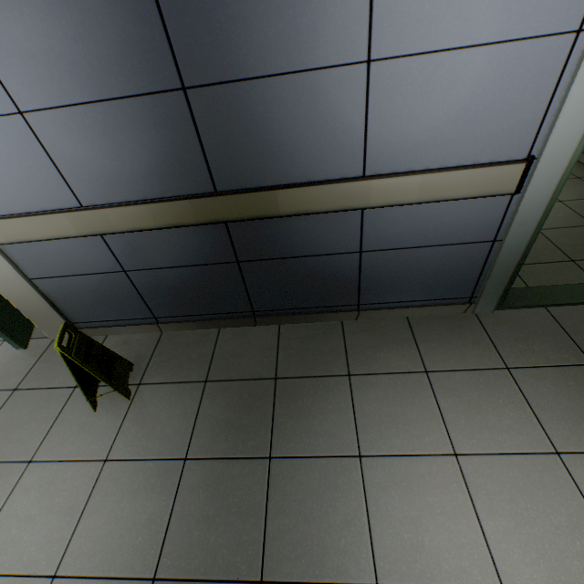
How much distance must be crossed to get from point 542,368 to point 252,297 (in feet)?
6.44

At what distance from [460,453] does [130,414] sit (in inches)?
79.5

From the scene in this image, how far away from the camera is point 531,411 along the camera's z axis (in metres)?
1.67

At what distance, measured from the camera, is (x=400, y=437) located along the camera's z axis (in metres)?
1.65

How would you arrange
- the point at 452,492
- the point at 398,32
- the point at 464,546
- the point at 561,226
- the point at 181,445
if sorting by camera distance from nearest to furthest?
the point at 398,32
the point at 464,546
the point at 452,492
the point at 181,445
the point at 561,226

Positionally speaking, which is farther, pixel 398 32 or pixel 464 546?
pixel 464 546

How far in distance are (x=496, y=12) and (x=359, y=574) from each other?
2357mm

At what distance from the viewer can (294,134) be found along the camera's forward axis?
4.69 ft

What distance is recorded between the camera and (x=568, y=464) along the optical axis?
57.6 inches

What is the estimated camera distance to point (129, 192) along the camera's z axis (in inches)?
65.2

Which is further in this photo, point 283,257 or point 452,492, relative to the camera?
point 283,257

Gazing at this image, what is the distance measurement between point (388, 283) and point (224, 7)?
169cm

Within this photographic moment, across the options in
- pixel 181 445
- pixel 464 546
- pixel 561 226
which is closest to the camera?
pixel 464 546

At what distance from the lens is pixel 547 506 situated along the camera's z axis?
4.45 feet

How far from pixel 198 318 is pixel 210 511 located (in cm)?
131

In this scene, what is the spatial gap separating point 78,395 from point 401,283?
245cm

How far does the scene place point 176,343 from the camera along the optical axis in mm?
2359

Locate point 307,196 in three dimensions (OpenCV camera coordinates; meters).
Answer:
(0.08, -0.52, 1.59)

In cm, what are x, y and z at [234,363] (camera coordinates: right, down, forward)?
(-43, 53, 215)

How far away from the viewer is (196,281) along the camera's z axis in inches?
82.7

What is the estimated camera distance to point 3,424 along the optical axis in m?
2.01

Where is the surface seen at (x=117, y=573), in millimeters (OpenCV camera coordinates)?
(-819, 1319, 1368)

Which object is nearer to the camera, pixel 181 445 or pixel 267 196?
pixel 267 196
